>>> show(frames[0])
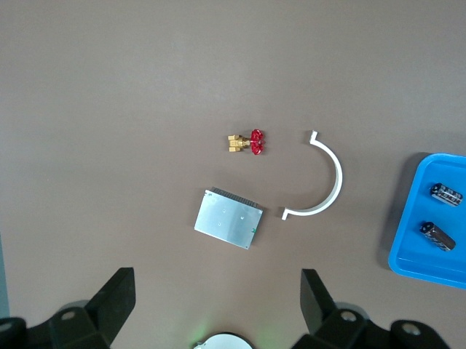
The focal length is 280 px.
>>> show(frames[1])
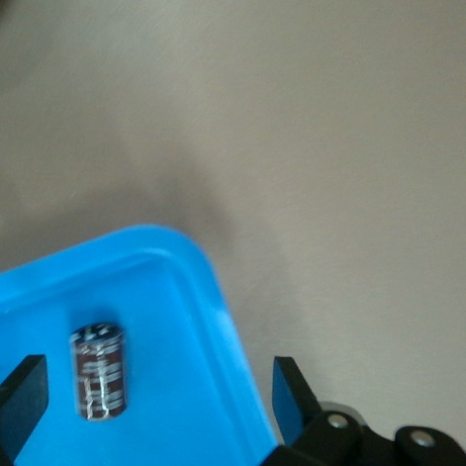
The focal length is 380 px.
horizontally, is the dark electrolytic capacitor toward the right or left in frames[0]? Right
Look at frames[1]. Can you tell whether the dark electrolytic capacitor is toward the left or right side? Left
